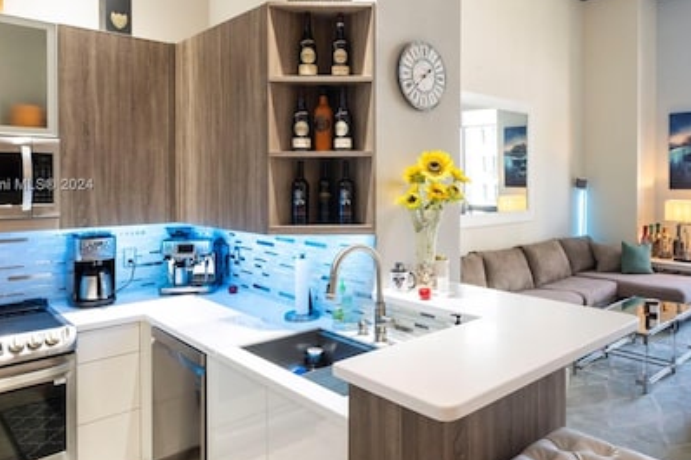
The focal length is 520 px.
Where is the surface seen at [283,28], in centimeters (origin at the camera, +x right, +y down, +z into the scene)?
(-26, -89, 227)

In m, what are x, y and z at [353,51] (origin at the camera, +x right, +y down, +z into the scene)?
(0.04, -0.81, 2.31)

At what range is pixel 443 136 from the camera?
8.27 feet

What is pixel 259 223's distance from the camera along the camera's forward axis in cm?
234

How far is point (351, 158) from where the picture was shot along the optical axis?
2390 mm

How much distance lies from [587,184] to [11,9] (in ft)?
18.8

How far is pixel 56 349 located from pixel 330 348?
3.94ft

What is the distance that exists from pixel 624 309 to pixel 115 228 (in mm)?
3732

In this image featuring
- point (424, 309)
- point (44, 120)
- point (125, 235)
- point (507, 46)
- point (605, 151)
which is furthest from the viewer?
point (605, 151)

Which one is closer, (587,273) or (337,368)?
(337,368)

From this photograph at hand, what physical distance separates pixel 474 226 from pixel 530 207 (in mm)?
909

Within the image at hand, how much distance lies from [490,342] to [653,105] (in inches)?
229

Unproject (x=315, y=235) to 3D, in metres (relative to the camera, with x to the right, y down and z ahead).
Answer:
(-0.12, 0.02, 2.37)

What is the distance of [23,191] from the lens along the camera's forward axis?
2.60 metres

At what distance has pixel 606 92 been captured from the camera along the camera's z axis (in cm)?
580

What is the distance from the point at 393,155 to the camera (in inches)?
91.5

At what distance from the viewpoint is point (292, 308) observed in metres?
2.74

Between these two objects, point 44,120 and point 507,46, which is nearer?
point 44,120

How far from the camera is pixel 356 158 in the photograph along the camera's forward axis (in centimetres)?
236

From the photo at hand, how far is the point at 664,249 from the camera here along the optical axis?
5.68 m

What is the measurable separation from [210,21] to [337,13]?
151cm

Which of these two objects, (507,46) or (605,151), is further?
(605,151)

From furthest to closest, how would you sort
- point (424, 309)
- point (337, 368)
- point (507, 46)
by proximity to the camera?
point (507, 46) > point (424, 309) > point (337, 368)
